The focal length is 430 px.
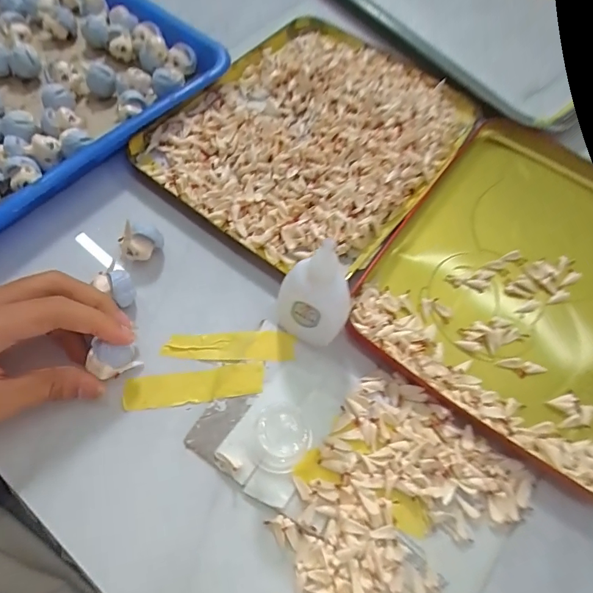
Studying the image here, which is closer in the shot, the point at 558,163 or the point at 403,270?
the point at 403,270

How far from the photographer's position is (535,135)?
1.216 ft

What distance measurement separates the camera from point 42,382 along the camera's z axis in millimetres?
228

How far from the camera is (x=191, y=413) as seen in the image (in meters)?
0.25

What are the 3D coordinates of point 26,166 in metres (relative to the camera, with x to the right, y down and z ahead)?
(-0.187, -0.090, 0.295)

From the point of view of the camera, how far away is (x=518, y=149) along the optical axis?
0.37m

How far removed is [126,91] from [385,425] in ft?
1.00

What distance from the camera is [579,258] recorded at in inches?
12.82

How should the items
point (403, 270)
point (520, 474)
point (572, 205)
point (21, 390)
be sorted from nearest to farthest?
1. point (21, 390)
2. point (520, 474)
3. point (403, 270)
4. point (572, 205)

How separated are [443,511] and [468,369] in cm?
8.6

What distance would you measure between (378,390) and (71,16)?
41.2 centimetres

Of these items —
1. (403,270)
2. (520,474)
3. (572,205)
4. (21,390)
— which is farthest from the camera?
(572,205)

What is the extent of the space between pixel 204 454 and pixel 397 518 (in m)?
0.11

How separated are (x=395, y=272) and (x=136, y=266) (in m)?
0.18

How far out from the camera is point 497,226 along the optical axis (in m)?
0.34

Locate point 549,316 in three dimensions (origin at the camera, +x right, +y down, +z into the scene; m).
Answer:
(0.178, 0.014, 0.300)

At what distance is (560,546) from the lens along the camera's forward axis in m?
0.23

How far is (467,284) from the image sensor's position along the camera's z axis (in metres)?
0.31

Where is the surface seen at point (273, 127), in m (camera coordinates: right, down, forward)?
(-0.019, -0.136, 0.343)

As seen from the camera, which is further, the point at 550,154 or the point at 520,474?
the point at 550,154

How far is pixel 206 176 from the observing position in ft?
1.05

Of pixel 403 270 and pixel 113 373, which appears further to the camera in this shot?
pixel 403 270

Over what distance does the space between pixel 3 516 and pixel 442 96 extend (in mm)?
497
